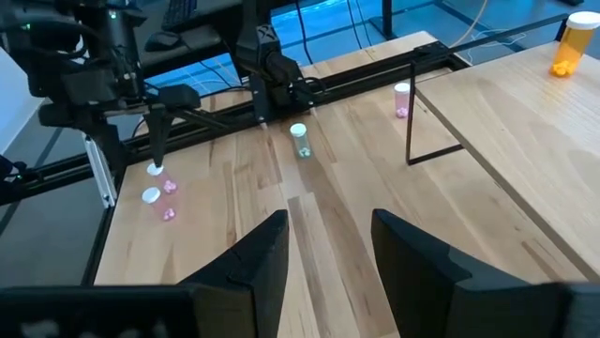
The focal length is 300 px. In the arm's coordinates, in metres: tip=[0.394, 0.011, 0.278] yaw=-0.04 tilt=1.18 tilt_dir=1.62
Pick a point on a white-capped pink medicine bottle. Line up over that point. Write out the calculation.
White-capped pink medicine bottle: at (153, 198)
Spot straight below the gripper: below the picture
Offset right in the picture ≈ -0.298 m
Offset up in the picture ≈ 0.242 m
Picture right, in the arm's axes = (cos(yaw), sin(yaw)) = (cos(-0.04), sin(-0.04)) = (0.999, -0.040)
Picture up, in the arm's axes = (-sin(yaw), cos(yaw)) = (0.040, 0.999)
Move = offset right × picture right + offset up × picture up = -0.298 × (0.999, -0.040) + 0.242 × (0.040, 0.999) = (-0.288, 0.254) m
Target = tip + move = (0.394, 0.011) + (-0.288, 0.254) = (0.106, 0.265) m
Distance to move = √((-0.288)² + 0.254²) = 0.384 m
Lined up to begin with (within 0.02 m)? 0.384 ≥ 0.02, so no
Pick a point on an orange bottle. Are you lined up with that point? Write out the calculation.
Orange bottle: at (584, 20)
Spot straight below the gripper: below the picture
Offset right in the picture ≈ 0.259 m
Offset up in the picture ≈ 0.258 m
Picture right, in the arm's axes = (cos(yaw), sin(yaw)) = (cos(-0.04), sin(-0.04)) = (0.999, -0.040)
Picture up, in the arm's axes = (-sin(yaw), cos(yaw)) = (0.040, 0.999)
Move = offset right × picture right + offset up × picture up = 0.259 × (0.999, -0.040) + 0.258 × (0.040, 0.999) = (0.269, 0.247) m
Target = tip + move = (0.394, 0.011) + (0.269, 0.247) = (0.663, 0.258) m
Distance to move = √(0.269² + 0.247²) = 0.365 m
Lined up (within 0.02 m)? 0.365 ≥ 0.02, so no
